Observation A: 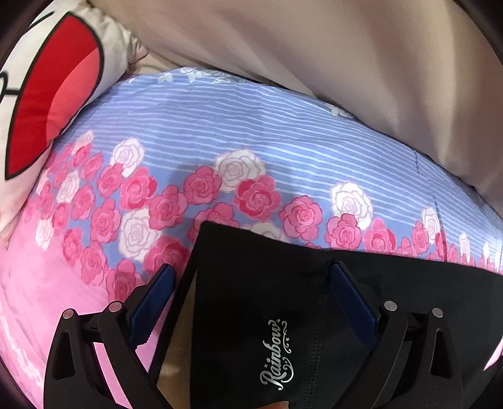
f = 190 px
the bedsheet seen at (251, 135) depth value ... 176 mm
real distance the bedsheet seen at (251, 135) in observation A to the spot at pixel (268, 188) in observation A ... 59 mm
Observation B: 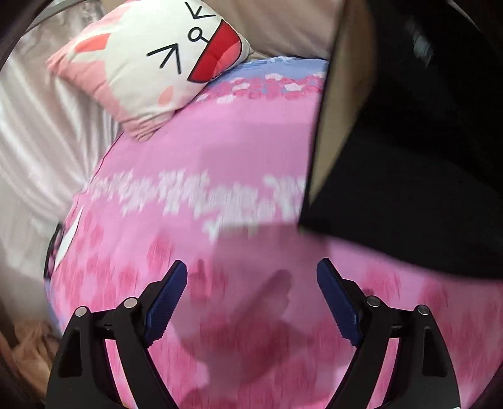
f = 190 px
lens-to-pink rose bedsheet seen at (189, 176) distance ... 219 mm
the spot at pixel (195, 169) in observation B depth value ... 222 mm
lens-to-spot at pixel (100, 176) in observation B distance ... 307 mm
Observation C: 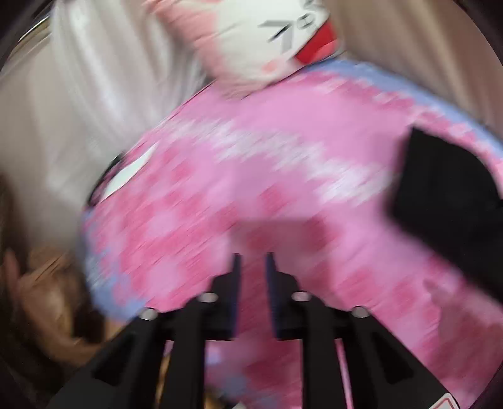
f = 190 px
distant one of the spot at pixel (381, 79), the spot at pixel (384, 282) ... The spot at pixel (381, 79)
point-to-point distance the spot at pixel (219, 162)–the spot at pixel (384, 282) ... 232 mm
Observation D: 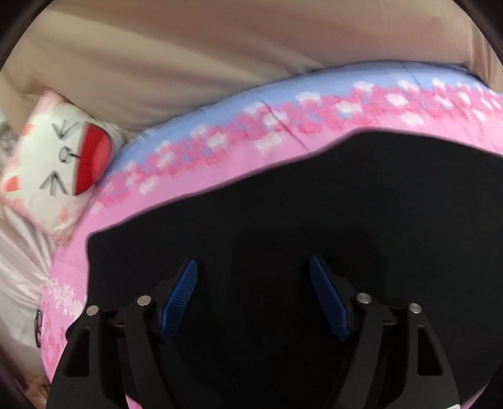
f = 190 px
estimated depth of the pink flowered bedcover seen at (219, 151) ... 252 mm
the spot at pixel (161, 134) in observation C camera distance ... 336 mm
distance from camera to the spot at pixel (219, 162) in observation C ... 248 mm
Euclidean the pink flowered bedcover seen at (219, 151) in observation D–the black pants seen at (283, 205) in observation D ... 151 mm
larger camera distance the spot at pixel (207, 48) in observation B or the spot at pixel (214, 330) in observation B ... The spot at pixel (207, 48) in observation B
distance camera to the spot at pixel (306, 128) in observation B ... 220 mm
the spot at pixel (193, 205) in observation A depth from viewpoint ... 147 mm
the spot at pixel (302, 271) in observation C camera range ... 157 mm
